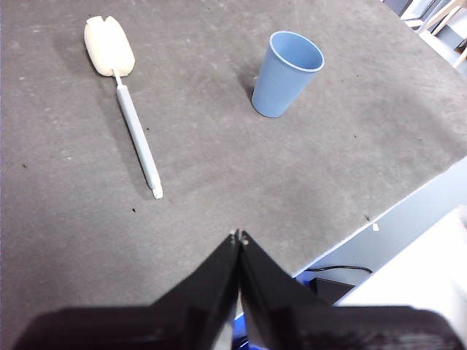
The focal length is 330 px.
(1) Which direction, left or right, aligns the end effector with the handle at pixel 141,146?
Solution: Left.
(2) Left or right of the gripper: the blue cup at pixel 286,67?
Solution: Right.
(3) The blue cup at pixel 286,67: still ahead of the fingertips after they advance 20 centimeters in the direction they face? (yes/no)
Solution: Yes.
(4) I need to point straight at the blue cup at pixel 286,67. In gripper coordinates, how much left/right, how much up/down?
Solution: Right: 6.2 centimeters; up: 5.2 centimeters.
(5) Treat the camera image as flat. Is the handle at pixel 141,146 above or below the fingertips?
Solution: Above.
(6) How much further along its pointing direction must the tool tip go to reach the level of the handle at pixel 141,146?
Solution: 26.7 centimeters.
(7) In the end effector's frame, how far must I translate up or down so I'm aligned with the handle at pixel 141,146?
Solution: Down: 3.4 centimeters.
